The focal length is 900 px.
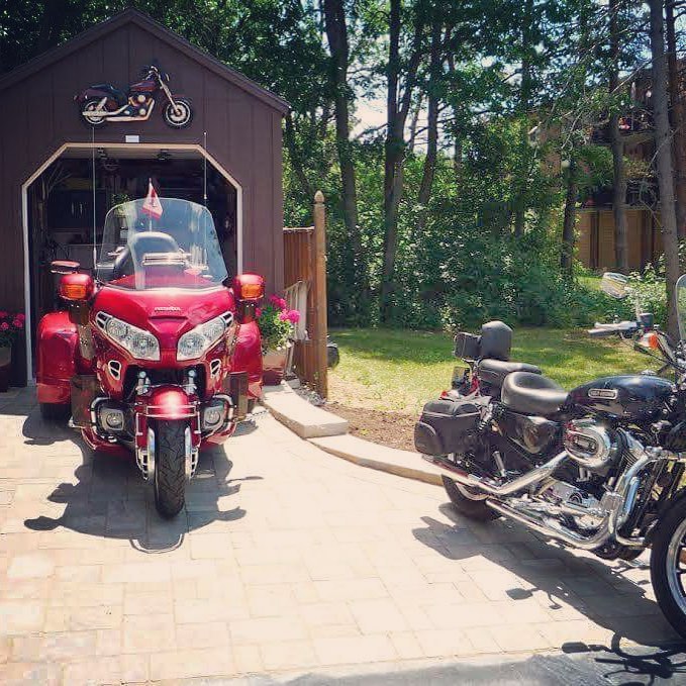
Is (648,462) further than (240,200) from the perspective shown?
No

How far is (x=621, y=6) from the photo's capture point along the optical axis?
12406 mm

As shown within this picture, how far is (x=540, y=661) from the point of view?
12.8 ft

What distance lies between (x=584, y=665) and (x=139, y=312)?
314 centimetres

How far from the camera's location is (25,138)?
8.97m

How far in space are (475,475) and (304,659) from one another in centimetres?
179

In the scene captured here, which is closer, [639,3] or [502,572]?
[502,572]

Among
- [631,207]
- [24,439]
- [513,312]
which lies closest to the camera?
[24,439]

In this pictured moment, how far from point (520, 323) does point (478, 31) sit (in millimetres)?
5713

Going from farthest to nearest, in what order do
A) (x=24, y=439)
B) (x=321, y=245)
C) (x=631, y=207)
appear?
(x=631, y=207) > (x=321, y=245) > (x=24, y=439)

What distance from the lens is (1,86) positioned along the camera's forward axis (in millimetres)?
8789

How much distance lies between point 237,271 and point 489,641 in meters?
6.35

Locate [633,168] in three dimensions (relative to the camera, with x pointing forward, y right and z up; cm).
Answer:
(2411, 778, 467)

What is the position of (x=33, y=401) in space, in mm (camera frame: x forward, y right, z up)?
(8406, -2881, -546)

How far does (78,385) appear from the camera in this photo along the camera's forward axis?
6.18m

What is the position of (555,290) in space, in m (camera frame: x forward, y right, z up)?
(16.80, 3.95, 0.98)

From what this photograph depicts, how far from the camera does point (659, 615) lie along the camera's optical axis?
435 centimetres

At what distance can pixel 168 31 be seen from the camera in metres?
9.14

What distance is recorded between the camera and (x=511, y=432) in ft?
16.6

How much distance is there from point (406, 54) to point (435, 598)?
15.6 metres

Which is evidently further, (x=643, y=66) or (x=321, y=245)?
(x=643, y=66)

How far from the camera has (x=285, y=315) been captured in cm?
903

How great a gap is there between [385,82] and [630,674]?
16644 millimetres
